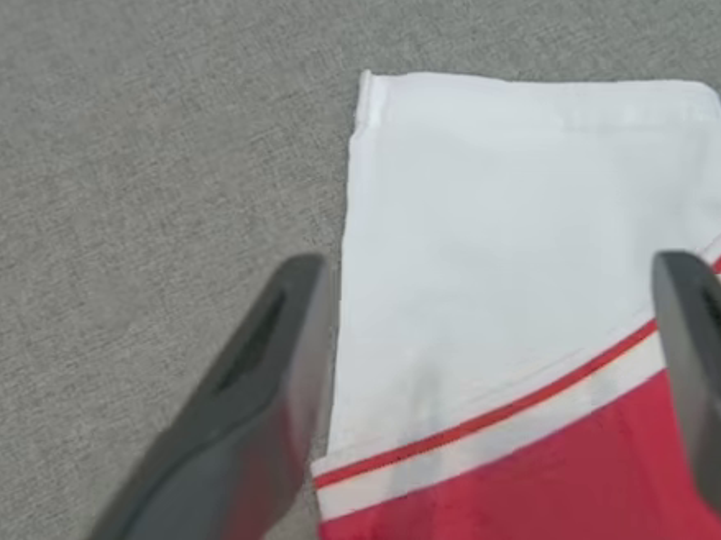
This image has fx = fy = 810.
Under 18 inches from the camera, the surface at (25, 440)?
yes
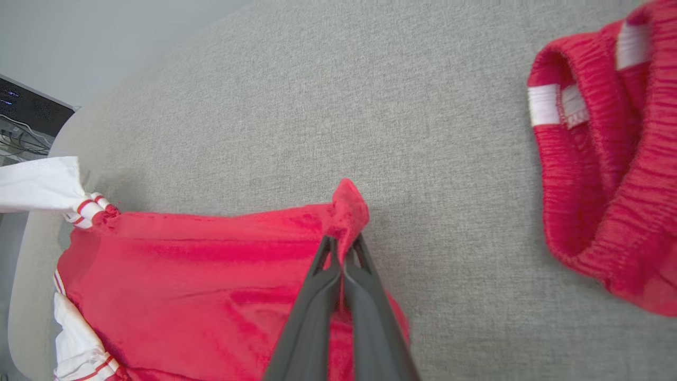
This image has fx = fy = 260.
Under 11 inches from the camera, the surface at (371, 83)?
yes
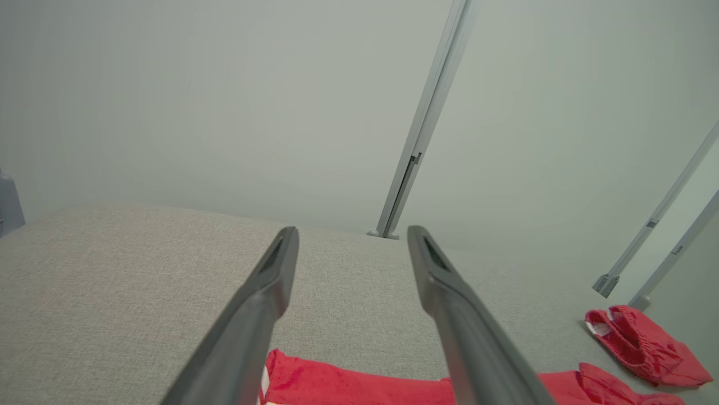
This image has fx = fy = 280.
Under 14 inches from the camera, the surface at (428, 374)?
yes
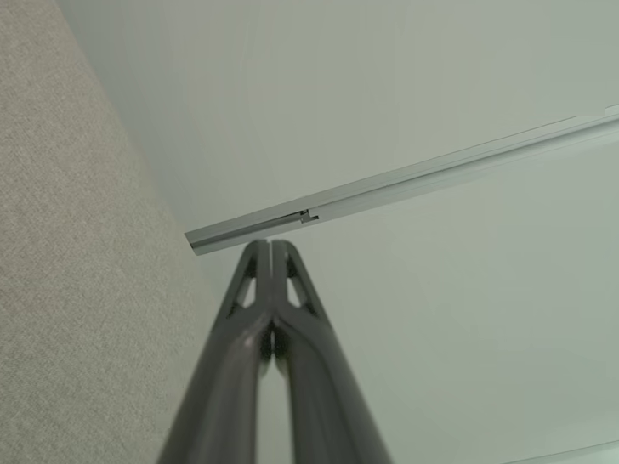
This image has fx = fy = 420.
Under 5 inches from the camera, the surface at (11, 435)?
no
